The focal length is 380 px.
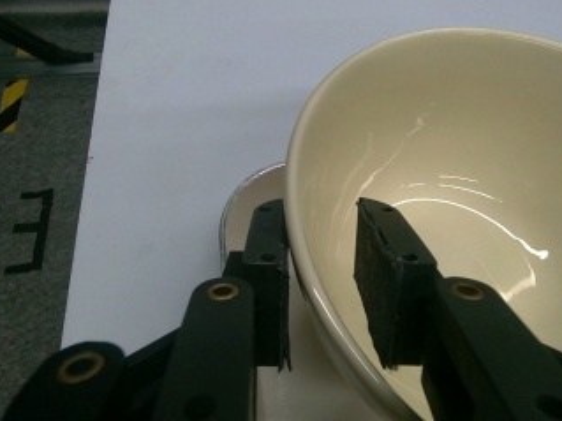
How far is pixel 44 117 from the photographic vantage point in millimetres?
948

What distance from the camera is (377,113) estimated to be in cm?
11.8

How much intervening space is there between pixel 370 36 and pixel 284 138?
0.304ft

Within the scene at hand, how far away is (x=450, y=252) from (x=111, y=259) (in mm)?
119

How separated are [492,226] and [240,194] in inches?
3.64

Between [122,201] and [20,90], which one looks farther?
[20,90]

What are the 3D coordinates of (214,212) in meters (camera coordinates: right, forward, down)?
(-0.027, 0.152, 0.001)

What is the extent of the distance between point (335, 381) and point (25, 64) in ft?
4.042

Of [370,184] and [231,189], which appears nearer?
[370,184]

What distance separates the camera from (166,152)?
16.5 centimetres

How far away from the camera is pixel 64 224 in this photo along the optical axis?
814mm

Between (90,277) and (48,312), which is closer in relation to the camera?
(90,277)

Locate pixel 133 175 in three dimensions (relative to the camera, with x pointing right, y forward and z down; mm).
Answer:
(-61, 158, -15)

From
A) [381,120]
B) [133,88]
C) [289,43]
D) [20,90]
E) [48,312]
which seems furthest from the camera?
[20,90]

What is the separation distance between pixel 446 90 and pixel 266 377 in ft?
0.356

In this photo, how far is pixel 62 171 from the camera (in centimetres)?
87.6

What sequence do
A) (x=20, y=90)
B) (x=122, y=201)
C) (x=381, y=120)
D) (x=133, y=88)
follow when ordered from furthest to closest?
(x=20, y=90) → (x=133, y=88) → (x=122, y=201) → (x=381, y=120)

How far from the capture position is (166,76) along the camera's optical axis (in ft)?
0.617

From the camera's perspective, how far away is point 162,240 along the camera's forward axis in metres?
0.145

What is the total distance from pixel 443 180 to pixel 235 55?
4.90 inches

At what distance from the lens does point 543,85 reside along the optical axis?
0.118 m

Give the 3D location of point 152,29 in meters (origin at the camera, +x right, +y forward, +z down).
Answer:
(-0.070, 0.205, -0.098)

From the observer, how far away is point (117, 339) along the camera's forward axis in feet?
0.414
